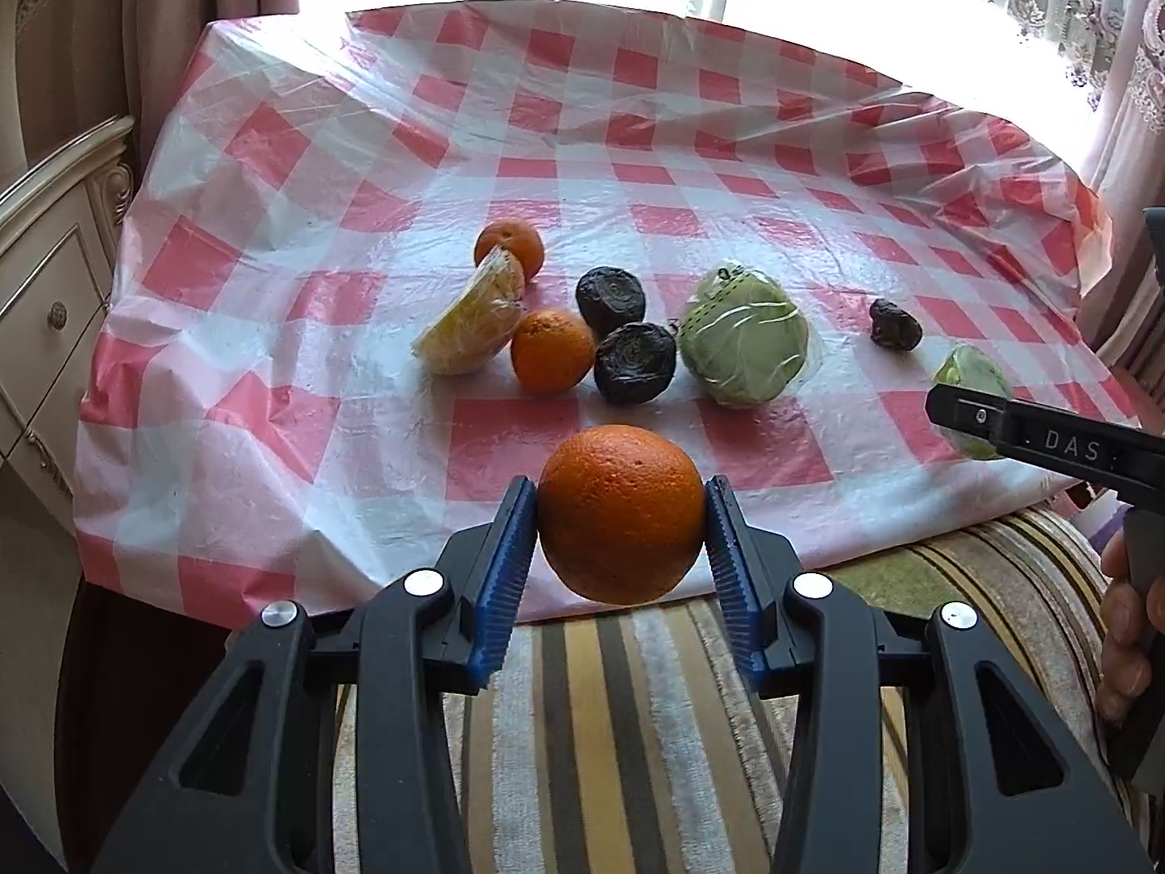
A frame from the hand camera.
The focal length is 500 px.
If the red-and-white checked cloth @ column 268, row 446 were nudged away from the picture's centre line, which way would it travel, left or right?
Answer:
left
Would turning the camera right reduce the error in centring the red-and-white checked cloth @ column 268, row 446?
Answer:
no
Which wording, farther from or closer to, turns 'the small orange fruit @ column 622, row 497 is ___ the lens than the dark wrinkled fruit @ column 635, row 359' into a correct statement?
Answer:
closer to
